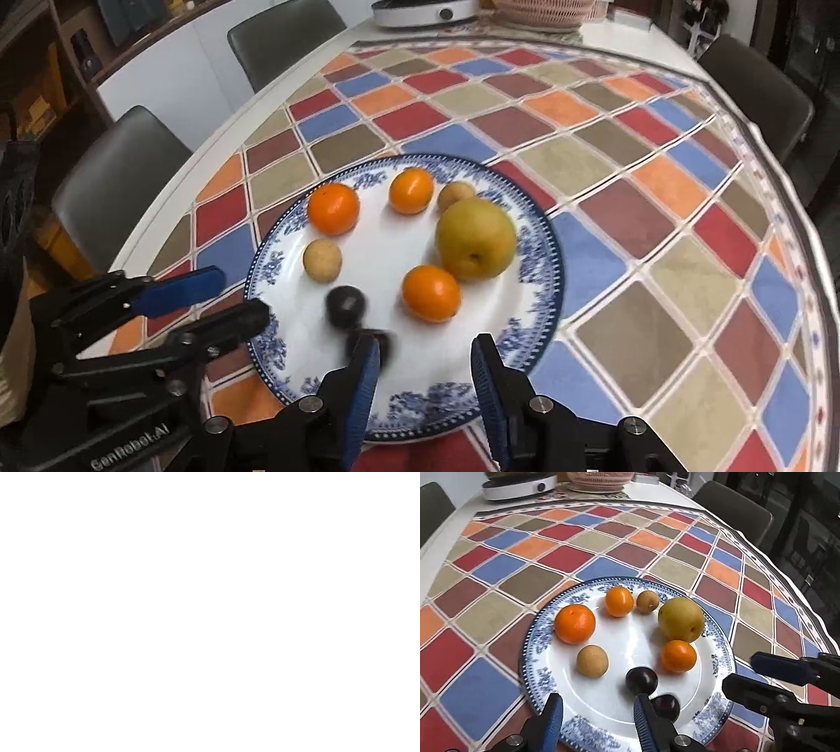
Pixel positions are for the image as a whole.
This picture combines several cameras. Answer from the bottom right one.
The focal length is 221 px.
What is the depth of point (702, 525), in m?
0.481
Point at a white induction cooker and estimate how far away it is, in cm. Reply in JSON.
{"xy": [520, 486], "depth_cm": 47.1}
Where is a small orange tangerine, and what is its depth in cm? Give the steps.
Pixel: (679, 655)
Edges: (678, 640), (678, 674)
Size in the image = 674 - 640 = 34 px
True size ~ 3.1 cm
Distance = focal length * true size / size in the image = 221 * 3.1 / 34 = 20.2 cm
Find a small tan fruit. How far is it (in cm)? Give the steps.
Pixel: (648, 601)
Edges: (648, 589), (648, 614)
Size in the image = 614 - 589 = 25 px
True size ~ 2.7 cm
Distance = focal length * true size / size in the image = 221 * 2.7 / 25 = 23.9 cm
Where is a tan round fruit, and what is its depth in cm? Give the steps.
Pixel: (592, 660)
Edges: (590, 678), (595, 645)
Size in the image = sqrt((595 - 590)**2 + (678 - 645)**2) = 33 px
True size ~ 2.9 cm
Distance = focal length * true size / size in the image = 221 * 2.9 / 33 = 19.4 cm
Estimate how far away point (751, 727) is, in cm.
17.3
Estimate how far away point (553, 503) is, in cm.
49.3
